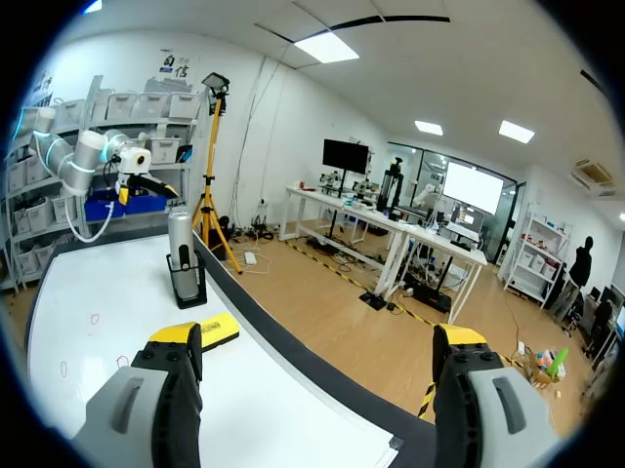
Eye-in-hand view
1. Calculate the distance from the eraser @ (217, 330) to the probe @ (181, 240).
0.18 meters.
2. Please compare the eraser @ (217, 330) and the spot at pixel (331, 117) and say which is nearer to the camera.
The eraser @ (217, 330).
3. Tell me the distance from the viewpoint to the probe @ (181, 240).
0.33 meters.
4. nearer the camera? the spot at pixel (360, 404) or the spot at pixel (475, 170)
The spot at pixel (360, 404).
